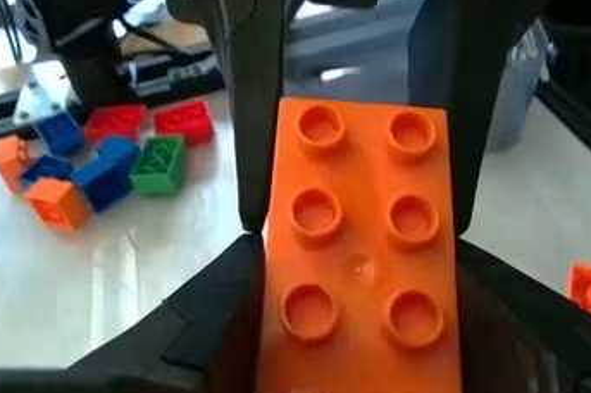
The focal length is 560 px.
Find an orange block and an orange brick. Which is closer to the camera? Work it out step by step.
Orange block: at (359, 350), depth ≈ 8.2 cm
Orange brick: at (54, 195), depth ≈ 41.1 cm
Comparison: 8.2 < 41.1
Answer: orange block
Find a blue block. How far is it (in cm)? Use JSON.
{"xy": [61, 131], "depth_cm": 48.4}
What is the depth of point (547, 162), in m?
0.40
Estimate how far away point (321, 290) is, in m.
0.09
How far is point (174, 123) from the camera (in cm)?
47.2
